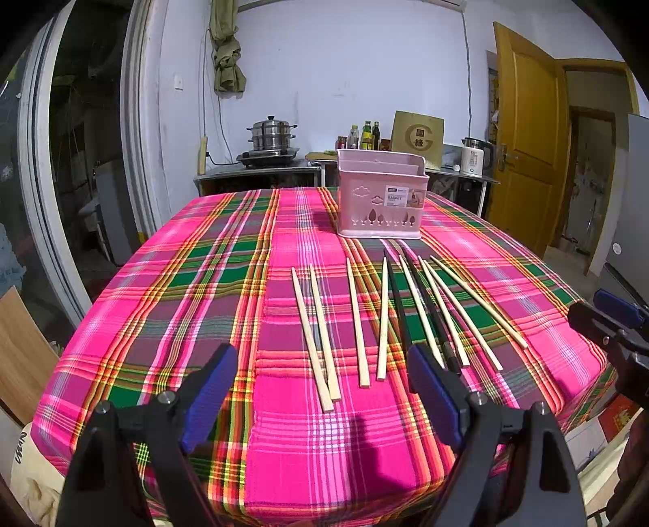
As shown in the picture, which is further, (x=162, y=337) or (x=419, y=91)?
(x=419, y=91)

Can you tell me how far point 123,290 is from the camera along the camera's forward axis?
0.271 metres

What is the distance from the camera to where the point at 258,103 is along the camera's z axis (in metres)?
1.404

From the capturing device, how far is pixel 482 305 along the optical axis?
0.818 ft

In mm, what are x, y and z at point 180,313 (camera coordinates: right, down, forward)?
(-154, 38, 241)

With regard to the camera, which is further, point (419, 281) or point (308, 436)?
point (419, 281)

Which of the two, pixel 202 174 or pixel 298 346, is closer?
pixel 298 346

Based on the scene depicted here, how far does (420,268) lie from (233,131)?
1.770 metres

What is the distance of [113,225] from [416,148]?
209.1cm

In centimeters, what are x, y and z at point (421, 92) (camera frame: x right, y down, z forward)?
(71.2, -132.2, 130.1)

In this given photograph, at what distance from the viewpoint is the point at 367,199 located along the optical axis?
372mm

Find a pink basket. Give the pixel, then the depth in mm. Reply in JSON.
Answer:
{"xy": [379, 199], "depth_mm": 370}

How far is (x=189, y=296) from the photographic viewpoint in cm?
26.7

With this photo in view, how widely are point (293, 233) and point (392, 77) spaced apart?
1663 mm

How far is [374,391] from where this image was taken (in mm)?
170

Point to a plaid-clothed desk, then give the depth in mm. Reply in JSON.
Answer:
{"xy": [203, 284], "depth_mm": 287}

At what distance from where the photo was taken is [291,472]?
0.118 m

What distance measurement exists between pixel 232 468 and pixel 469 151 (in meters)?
1.629

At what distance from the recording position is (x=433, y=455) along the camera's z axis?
121mm
